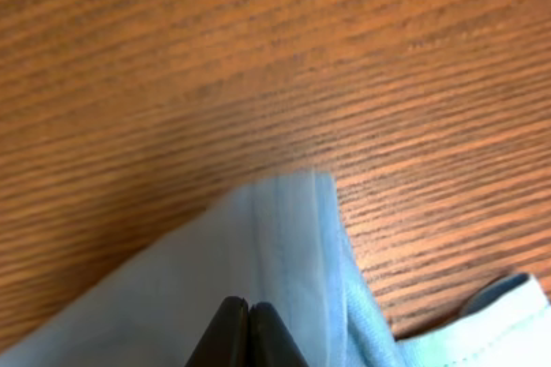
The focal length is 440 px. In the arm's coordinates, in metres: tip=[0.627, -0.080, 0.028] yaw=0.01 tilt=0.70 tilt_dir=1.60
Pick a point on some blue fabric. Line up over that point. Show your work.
Blue fabric: at (263, 250)
Going straight down, the gripper lands at: (249, 310)
Gap right in the image ~ 0.004 m
Gap up in the image ~ 0.017 m
Image right, in the arm's axes = (cos(yaw), sin(yaw)) = (cos(0.01), sin(0.01)) = (1.000, 0.010)
Image up, in the arm's axes = (-sin(yaw), cos(yaw)) = (-0.010, 1.000)
Move = gap right * image right + gap up * image up = 0.004 * (1.000, 0.010) + 0.017 * (-0.010, 1.000) = (0.004, 0.017) m
Target = tip + move = (0.627, -0.080) + (0.004, 0.017) = (0.631, -0.063) m
Distance to move = sqrt(0.004**2 + 0.017**2) = 0.017 m
Lined up to begin with (within 0.02 m)? 0.017 < 0.02, so yes
